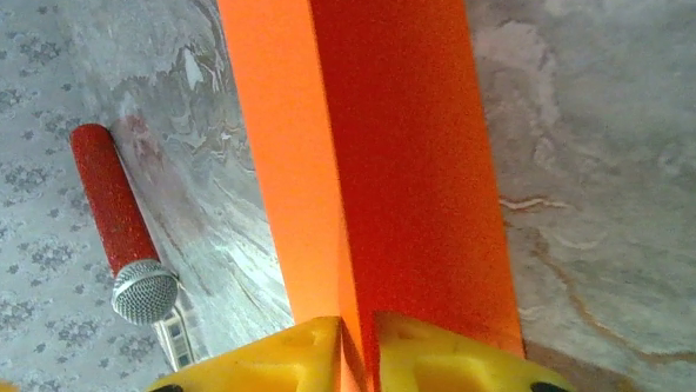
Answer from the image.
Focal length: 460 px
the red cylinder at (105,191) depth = 42.8 cm
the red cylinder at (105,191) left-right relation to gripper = left
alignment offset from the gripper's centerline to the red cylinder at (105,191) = left by 23.2 cm; down by 13.6 cm
